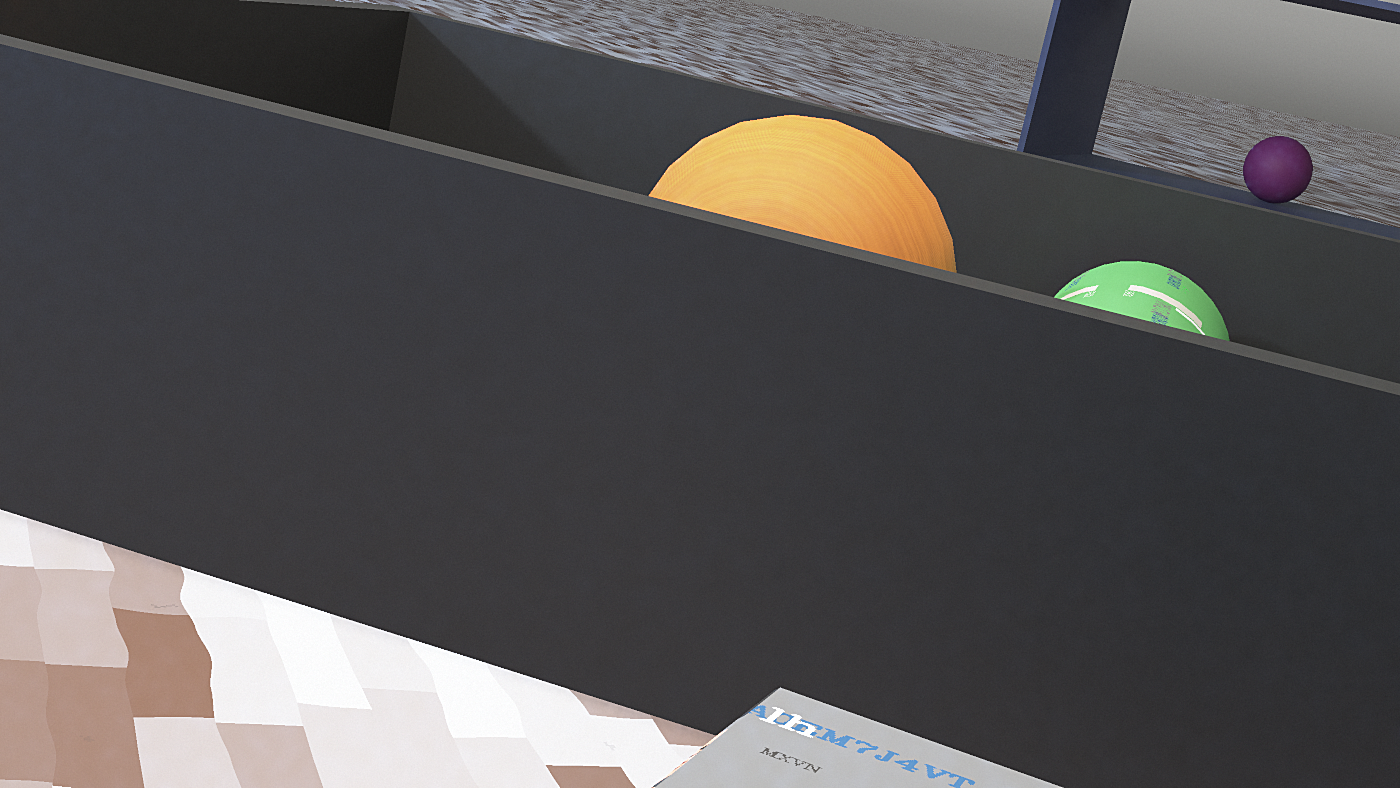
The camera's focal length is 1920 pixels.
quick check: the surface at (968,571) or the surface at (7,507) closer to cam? The surface at (968,571).
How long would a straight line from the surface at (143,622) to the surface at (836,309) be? 112 mm.
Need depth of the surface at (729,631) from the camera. 285 mm.
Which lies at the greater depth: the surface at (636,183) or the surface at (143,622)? The surface at (636,183).
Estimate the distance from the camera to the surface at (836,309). 273 mm.
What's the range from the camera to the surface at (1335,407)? 256 mm.
